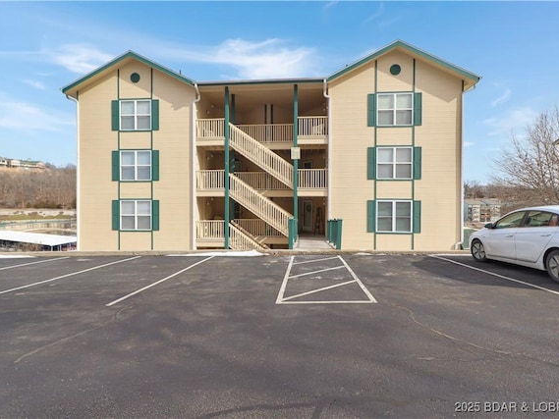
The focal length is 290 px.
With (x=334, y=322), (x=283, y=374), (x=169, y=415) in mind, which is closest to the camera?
(x=169, y=415)

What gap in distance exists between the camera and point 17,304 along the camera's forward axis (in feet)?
17.9

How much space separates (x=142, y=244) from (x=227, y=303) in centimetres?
1228

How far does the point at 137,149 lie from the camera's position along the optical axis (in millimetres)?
15654

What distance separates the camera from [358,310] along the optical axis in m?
4.70

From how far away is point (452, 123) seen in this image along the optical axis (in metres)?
14.5

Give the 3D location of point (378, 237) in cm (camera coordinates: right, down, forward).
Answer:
(501, 144, 1468)

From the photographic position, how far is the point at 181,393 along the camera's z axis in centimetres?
268

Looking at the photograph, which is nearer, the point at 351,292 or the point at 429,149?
the point at 351,292

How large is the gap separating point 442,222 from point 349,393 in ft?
46.4

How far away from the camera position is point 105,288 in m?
6.31

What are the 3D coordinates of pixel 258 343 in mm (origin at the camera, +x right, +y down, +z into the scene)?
(-258, 1676, 3624)

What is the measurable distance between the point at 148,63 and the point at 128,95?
80.6 inches

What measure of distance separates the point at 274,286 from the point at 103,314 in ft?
10.4

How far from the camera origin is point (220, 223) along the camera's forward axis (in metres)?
15.6

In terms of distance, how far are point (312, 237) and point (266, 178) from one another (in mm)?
4227

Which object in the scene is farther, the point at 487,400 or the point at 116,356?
the point at 116,356

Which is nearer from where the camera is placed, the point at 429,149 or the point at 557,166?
the point at 429,149

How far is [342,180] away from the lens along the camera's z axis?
15.0 metres

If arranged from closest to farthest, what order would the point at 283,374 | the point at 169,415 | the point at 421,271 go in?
the point at 169,415
the point at 283,374
the point at 421,271

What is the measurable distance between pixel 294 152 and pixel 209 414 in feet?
42.8

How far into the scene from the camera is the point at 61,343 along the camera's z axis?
3.79 meters

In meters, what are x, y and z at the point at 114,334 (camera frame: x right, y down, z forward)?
(-2.28, 1.73, 4.03)
